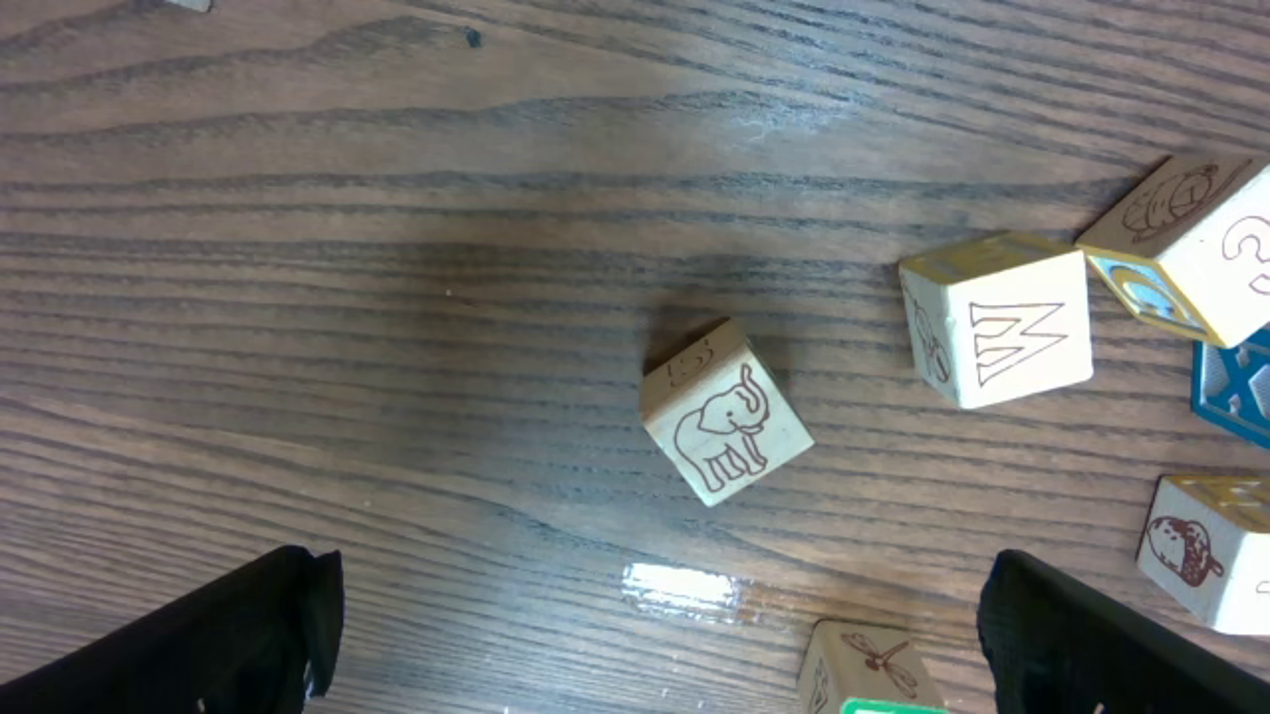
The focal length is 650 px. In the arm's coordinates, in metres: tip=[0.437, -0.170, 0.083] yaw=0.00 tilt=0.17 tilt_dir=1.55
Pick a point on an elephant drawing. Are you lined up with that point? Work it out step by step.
Elephant drawing: at (717, 429)
Where the gripper would land: (632, 411)
Gap right in the picture ≈ 0.020 m
Gap up in the picture ≈ 0.001 m
Picture right, in the arm's axes = (cos(yaw), sin(yaw)) = (cos(0.00), sin(0.00)) = (1.000, 0.000)
Picture up, in the arm's axes = (-sin(yaw), cos(yaw)) = (0.000, 1.000)
Move = gap right × picture right + gap up × picture up = 0.020 × (1.000, 0.000) + 0.001 × (0.000, 1.000) = (0.020, 0.001) m
New position = tip + move = (0.437, -0.170) + (0.020, 0.001) = (0.457, -0.169) m
Length of the move = √(0.020² + 0.001²) = 0.02002 m
Lined up (within 0.02 m)? 0.02002 ≥ 0.02, so no
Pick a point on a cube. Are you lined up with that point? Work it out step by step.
Cube: at (995, 288)
Where the gripper would land: (632, 411)
Gap right in the picture ≈ 0.079 m
Gap up in the picture ≈ 0.035 m
Picture right, in the arm's axes = (cos(yaw), sin(yaw)) = (cos(0.00), sin(0.00)) = (1.000, 0.000)
Picture up, in the arm's axes = (-sin(yaw), cos(yaw)) = (0.000, 1.000)
Move = gap right × picture right + gap up × picture up = 0.079 × (1.000, 0.000) + 0.035 × (0.000, 1.000) = (0.079, 0.035) m
New position = tip + move = (0.437, -0.170) + (0.079, 0.035) = (0.516, -0.135) m
Length of the move = √(0.079² + 0.035²) = 0.086 m
Lined up (within 0.02 m)? 0.086 ≥ 0.02, so no
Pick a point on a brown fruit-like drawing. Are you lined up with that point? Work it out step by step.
Brown fruit-like drawing: at (1179, 538)
Where the gripper would land: (632, 411)
Gap right in the picture ≈ 0.152 m
Gap up in the picture ≈ -0.037 m
Picture right, in the arm's axes = (cos(yaw), sin(yaw)) = (cos(0.00), sin(0.00)) = (1.000, 0.000)
Picture up, in the arm's axes = (-sin(yaw), cos(yaw)) = (0.000, 1.000)
Move = gap right × picture right + gap up × picture up = 0.152 × (1.000, 0.000) + (-0.037) × (0.000, 1.000) = (0.152, -0.037) m
New position = tip + move = (0.437, -0.170) + (0.152, -0.037) = (0.589, -0.207) m
Length of the move = √(0.152² + (-0.037)²) = 0.156 m
Lined up (within 0.02 m)? 0.156 ≥ 0.02, so no
